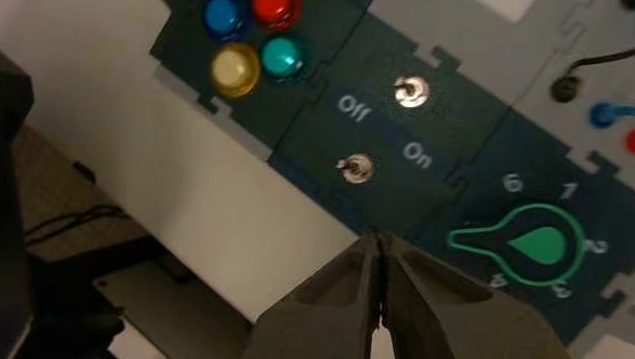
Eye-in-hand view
* **camera range to the switch at (x=359, y=169) (centimetres):** 26.9
* **distance between the switch at (x=359, y=169) and the surface at (x=36, y=1) (centimetres):** 37.3
* **distance camera to the surface at (x=36, y=1) (centimetres):** 44.5
* **distance from camera to the surface at (x=391, y=269) (centimetres):** 11.8
* **range to the surface at (x=278, y=62) (centimetres):** 27.3
* **the surface at (x=553, y=231) vs the surface at (x=533, y=349) depth delta (centimetres):** 14.7
